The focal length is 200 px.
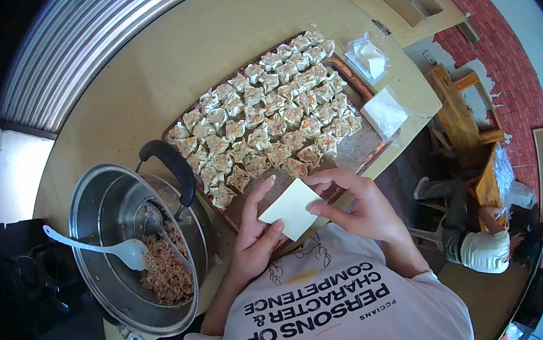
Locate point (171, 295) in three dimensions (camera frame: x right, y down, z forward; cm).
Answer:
(-19.0, 22.1, 27.0)

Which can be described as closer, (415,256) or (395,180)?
(415,256)

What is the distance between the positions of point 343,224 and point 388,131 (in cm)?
20.5

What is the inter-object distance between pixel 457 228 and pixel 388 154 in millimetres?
1095

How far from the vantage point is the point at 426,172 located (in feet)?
4.386

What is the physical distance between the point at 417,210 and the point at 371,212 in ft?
5.448

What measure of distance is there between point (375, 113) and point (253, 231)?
0.287 metres

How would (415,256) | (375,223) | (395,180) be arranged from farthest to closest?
(395,180)
(415,256)
(375,223)

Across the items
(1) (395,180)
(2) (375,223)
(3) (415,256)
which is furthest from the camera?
(1) (395,180)

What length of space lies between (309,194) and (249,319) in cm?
18.9

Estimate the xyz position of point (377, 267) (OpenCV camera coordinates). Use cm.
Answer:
(14.5, 13.5, 22.0)

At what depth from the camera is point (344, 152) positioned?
1.086 feet

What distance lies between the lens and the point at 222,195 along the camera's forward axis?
0.986ft

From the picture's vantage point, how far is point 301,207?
264 millimetres

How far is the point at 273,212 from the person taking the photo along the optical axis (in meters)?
0.259

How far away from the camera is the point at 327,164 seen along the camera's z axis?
32.8 centimetres

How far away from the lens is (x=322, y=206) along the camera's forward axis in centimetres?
24.9

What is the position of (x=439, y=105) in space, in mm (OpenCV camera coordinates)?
(440, -185, 359)

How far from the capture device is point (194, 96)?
1.155ft

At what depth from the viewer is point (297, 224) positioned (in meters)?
0.275

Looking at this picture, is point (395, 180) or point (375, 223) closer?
point (375, 223)

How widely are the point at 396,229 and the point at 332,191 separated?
126 mm
